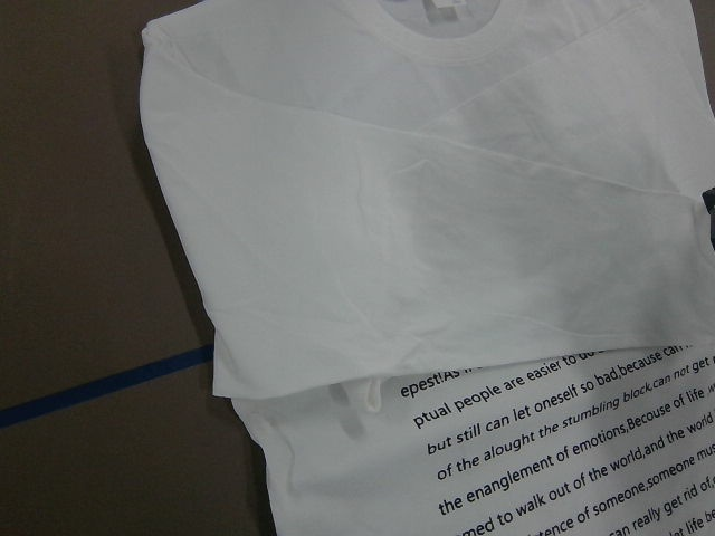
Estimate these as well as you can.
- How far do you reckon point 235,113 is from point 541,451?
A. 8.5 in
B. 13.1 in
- B. 13.1 in
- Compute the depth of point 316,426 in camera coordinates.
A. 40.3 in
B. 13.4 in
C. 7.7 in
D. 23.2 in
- B. 13.4 in
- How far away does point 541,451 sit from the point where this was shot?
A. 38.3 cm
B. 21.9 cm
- A. 38.3 cm
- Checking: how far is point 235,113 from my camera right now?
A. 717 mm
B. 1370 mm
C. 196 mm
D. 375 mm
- D. 375 mm
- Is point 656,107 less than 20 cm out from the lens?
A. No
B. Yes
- A. No
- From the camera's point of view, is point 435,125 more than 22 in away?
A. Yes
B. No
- B. No
